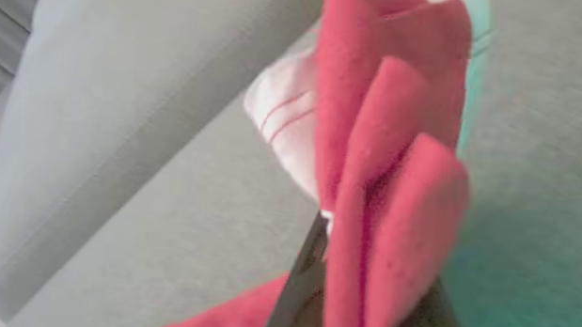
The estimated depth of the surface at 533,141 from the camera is 16.0 cm.
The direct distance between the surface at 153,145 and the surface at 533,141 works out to 44.0 cm.
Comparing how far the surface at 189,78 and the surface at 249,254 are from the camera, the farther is the surface at 189,78.
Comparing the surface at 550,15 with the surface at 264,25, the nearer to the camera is the surface at 550,15.
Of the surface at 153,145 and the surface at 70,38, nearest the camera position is the surface at 153,145.
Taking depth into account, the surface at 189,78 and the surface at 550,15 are 40.1 cm apart.
